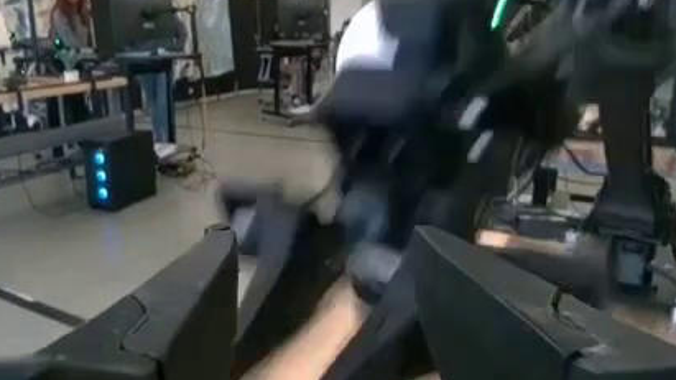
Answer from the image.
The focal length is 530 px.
### More than 0.13m between the camera and the surface at 533,313? True or false?
False.

### Taking depth into account, what's the distance between the surface at 86,32 and the surface at 236,114 in m? Use a full sentence.
A straight line from the surface at 86,32 to the surface at 236,114 would be 2.39m long.

### Camera distance of the surface at 30,119 in m? Use a full sentence.
Looking through the camera, the surface at 30,119 is about 3.31m away.

### Camera-to-surface at 313,43 range in m? Use a full sentence.
The distance from the camera to the surface at 313,43 is 5.45m.

### what depth is the surface at 81,119 at
Answer in m. Use a full sentence.
In this image, the depth of the surface at 81,119 is roughly 3.64m.

### I want to know how far the surface at 204,199 is from the camera. Answer in m. Use a full sentence.
The scene depth at the surface at 204,199 is 3.76m.

